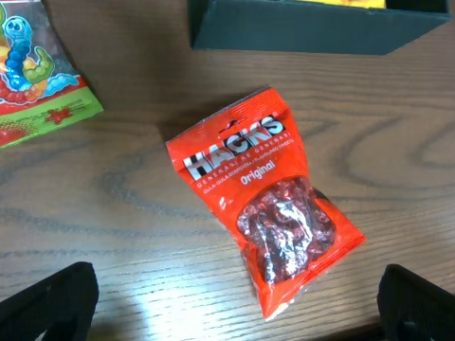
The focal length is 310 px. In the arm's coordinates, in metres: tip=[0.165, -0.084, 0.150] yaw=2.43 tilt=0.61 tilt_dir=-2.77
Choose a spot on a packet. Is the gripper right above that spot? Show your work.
Packet: at (238, 157)
Going straight down, the gripper lands at: (171, 225)
Gap right in the image: about 0.047 m
Gap up in the image: about 0.055 m
Image right, in the arm's axes = (cos(yaw), sin(yaw)) = (cos(2.43), sin(2.43)) = (-0.757, 0.653)
Image up, in the arm's axes = (-sin(yaw), cos(yaw)) = (-0.653, -0.757)
Move = gap right * image right + gap up * image up = 0.047 * (-0.757, 0.653) + 0.055 * (-0.653, -0.757) = (-0.071, -0.011) m
New position = tip + move = (0.165, -0.084) + (-0.071, -0.011) = (0.094, -0.095) m
Distance to move = sqrt((-0.071)^2 + (-0.011)^2) = 0.072 m
Lined up (within 0.02 m)? 0.072 >= 0.02, so no
